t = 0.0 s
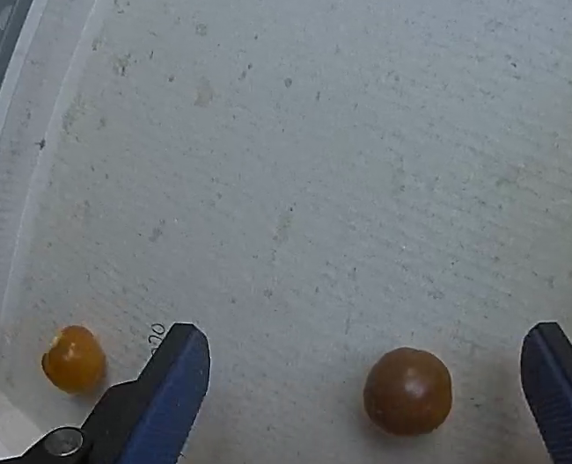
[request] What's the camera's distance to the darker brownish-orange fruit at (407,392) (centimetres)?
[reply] 13.0
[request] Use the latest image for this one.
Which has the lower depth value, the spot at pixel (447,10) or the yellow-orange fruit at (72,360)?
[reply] spot at pixel (447,10)
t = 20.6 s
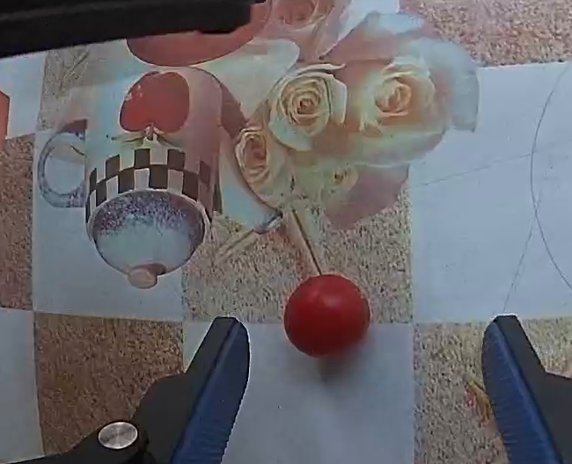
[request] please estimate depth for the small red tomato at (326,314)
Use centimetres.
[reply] 12.0
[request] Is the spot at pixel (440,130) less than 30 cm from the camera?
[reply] yes
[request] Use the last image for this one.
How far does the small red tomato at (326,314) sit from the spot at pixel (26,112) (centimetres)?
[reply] 13.9
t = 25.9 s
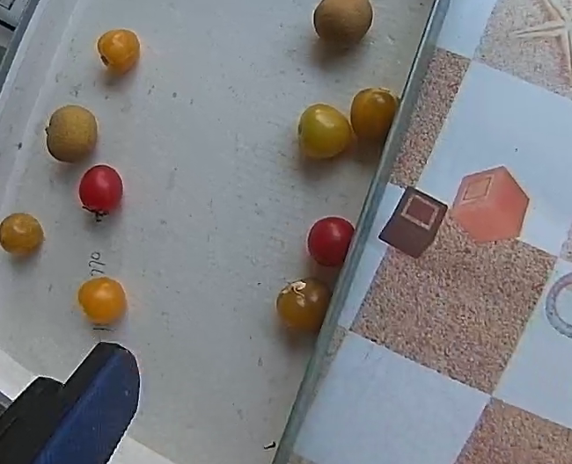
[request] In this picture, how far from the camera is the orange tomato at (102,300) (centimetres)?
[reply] 24.2
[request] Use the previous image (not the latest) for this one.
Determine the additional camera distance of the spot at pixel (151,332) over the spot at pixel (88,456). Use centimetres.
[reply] 8.1
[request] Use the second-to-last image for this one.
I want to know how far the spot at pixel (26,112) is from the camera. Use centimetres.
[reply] 18.3
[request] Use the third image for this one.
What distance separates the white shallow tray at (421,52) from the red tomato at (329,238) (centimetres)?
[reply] 8.0
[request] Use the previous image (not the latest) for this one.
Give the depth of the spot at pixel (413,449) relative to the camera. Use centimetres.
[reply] 12.6
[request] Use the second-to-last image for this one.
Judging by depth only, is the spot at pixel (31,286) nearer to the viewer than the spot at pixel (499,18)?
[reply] no
